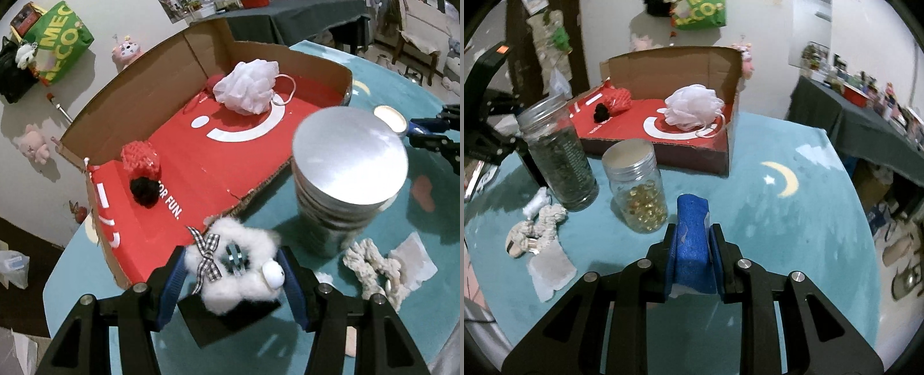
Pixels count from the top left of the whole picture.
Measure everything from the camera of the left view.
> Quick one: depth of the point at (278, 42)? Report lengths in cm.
about 62.1 cm
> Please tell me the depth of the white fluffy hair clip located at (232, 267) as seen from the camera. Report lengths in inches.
about 4.1 in
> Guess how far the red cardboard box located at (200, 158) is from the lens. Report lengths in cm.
about 27.1 cm
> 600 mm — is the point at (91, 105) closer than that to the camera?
yep
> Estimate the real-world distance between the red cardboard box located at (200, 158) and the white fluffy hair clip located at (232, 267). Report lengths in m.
about 0.192 m
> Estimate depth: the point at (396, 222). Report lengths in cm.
about 14.8 cm
